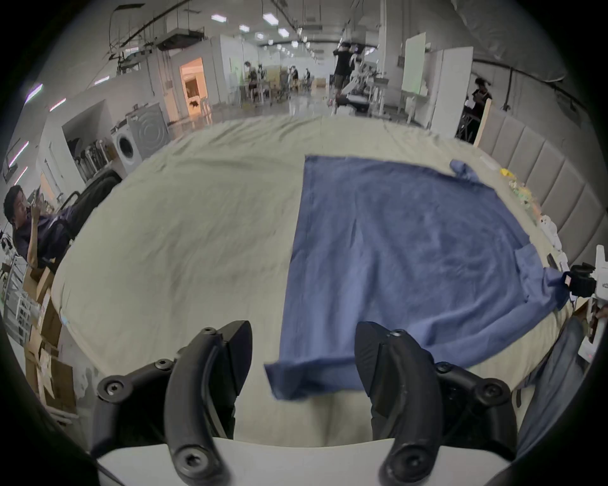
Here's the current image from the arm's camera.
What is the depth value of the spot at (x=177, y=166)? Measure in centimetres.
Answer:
about 45.7 cm
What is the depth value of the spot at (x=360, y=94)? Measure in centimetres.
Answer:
about 287.2 cm
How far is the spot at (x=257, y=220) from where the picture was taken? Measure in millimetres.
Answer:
about 274 mm
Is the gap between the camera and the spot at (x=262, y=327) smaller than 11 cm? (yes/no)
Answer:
no
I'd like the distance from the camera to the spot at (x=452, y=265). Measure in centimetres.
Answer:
about 21.1 cm
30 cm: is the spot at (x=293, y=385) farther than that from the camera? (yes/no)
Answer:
no
